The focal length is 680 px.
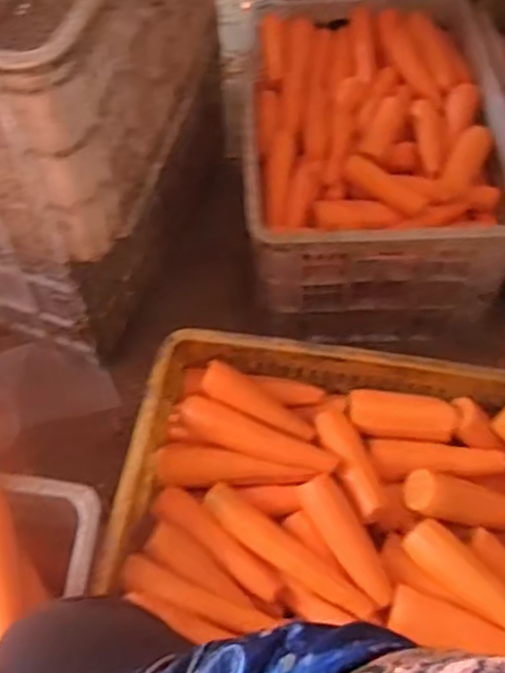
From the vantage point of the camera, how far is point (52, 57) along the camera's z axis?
510 millimetres

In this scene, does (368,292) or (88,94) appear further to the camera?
(368,292)

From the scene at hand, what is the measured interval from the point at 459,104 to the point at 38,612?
93.4 cm

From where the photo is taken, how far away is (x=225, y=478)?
77.9 cm

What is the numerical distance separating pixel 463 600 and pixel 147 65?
635mm

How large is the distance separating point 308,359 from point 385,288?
29.4 centimetres

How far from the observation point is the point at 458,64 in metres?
1.120

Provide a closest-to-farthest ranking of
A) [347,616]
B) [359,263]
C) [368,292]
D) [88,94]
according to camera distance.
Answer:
[88,94] → [347,616] → [359,263] → [368,292]

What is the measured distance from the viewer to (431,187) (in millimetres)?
955

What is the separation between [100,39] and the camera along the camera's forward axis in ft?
1.921

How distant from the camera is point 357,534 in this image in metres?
0.744

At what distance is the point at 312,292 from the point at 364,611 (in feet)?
1.500

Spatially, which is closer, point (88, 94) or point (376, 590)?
point (88, 94)

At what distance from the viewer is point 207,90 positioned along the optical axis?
110.3 cm

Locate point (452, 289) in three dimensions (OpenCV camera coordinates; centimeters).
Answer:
(29.3, -7.4, 104.3)

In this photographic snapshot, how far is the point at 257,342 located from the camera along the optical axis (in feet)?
2.647

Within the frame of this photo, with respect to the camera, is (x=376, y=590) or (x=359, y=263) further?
(x=359, y=263)

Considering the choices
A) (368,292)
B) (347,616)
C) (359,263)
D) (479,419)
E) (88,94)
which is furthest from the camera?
(368,292)

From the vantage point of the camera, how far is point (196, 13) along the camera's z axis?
881mm

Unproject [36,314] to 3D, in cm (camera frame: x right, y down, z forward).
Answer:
(-32.2, -3.4, 99.1)

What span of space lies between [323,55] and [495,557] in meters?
0.843

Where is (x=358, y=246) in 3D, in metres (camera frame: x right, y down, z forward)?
(0.136, -0.120, 0.895)

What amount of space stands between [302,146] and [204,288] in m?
0.288
